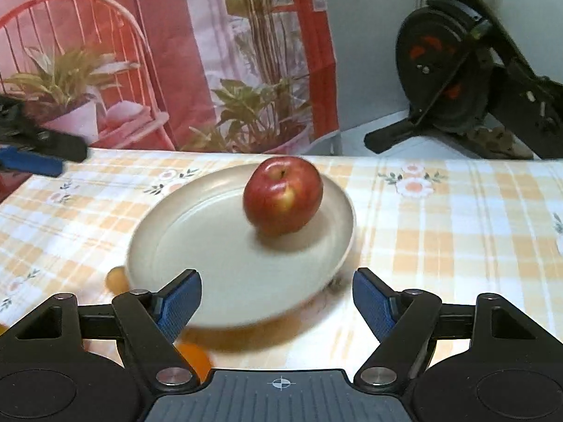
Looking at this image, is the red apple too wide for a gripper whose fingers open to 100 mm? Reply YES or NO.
NO
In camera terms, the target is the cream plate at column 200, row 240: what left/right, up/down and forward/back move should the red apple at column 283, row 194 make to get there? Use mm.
left by 74 mm, down by 42 mm and forward by 49 mm
